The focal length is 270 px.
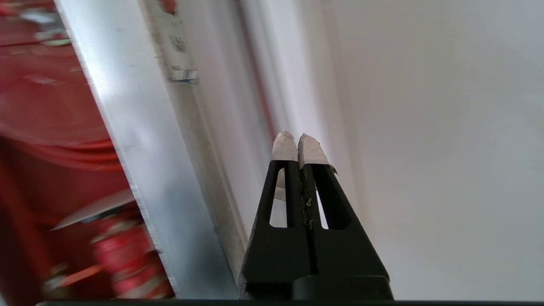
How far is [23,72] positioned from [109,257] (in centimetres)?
40.4

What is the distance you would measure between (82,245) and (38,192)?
0.16 metres

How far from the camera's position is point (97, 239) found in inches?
24.55

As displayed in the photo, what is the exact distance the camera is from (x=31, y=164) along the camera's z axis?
24.60 inches

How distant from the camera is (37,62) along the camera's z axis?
49.8 cm

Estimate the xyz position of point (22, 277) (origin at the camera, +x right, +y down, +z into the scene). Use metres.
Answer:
(-0.515, 0.252, 0.564)

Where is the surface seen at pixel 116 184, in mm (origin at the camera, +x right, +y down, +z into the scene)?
(-402, 77, 703)

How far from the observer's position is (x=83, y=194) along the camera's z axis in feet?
2.22

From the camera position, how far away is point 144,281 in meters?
0.66

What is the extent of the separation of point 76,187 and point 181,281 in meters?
0.51

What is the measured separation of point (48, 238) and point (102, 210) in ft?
0.53

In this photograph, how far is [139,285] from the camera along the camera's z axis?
648 mm

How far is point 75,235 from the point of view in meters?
0.67

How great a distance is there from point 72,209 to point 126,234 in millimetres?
170

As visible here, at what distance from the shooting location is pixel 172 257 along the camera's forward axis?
322 mm

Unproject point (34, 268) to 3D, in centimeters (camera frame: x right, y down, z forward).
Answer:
(-51.1, 24.3, 58.6)

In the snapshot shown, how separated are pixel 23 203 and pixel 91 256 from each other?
0.619 ft

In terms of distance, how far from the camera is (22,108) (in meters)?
0.50
